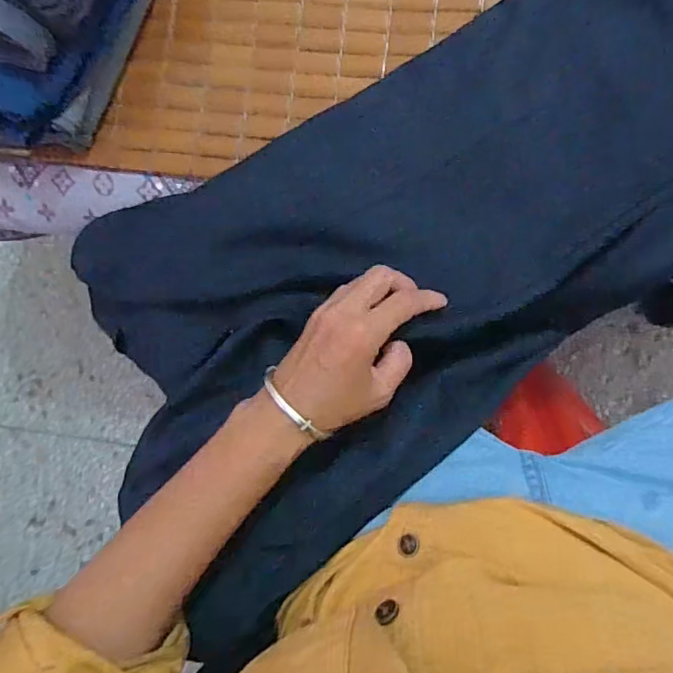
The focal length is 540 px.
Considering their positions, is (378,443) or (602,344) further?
(602,344)

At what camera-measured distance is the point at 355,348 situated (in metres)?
0.33

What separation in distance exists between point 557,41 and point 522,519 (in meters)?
0.36

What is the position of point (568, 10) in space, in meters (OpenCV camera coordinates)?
(0.191, -0.269, 0.401)

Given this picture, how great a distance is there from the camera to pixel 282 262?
425mm

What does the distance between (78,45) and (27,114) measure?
0.237 feet

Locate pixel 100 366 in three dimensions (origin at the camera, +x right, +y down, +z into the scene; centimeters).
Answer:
(-43.7, 4.7, 107.0)

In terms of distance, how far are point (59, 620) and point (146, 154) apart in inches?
14.47

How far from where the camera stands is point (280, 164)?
1.432ft

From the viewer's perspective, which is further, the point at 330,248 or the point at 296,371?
the point at 330,248

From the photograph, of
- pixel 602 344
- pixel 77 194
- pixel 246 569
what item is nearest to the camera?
pixel 246 569

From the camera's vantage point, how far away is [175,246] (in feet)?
1.56

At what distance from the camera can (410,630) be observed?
0.27 meters

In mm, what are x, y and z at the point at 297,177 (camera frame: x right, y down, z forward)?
(-31, -131, 433)

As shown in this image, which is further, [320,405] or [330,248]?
[330,248]

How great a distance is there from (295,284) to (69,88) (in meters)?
0.26

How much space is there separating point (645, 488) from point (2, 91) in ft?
1.91

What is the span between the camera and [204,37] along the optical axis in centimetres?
48.8

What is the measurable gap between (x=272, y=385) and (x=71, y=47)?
332 millimetres

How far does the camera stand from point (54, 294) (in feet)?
3.54

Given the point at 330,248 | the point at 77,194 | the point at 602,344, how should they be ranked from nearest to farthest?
the point at 330,248 < the point at 77,194 < the point at 602,344

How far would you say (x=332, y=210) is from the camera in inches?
16.85

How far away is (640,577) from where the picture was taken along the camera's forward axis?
1.025 feet
